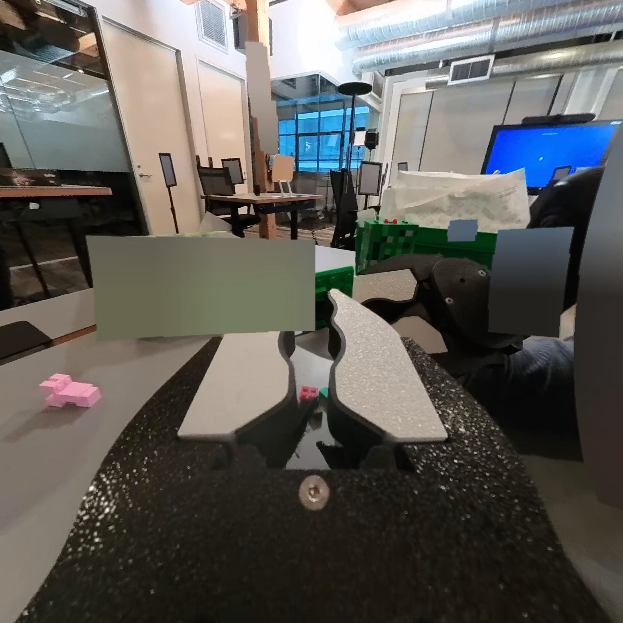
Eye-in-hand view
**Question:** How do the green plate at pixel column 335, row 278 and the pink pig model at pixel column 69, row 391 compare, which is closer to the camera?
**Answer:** The green plate, by the look of it.

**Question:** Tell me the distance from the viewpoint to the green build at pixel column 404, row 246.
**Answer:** I'd say 35.3 centimeters.

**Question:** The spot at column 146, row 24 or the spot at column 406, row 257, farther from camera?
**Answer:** The spot at column 146, row 24 is farther.

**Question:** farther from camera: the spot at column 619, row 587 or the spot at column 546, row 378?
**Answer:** The spot at column 546, row 378 is farther.

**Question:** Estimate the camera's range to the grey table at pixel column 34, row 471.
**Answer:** Approximately 18.5 centimeters.

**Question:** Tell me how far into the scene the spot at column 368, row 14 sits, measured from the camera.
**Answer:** Approximately 358.5 centimeters.

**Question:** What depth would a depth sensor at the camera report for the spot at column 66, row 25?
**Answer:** 257.7 centimeters, roughly.

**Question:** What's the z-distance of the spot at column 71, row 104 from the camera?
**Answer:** Looks like 274.6 centimeters.

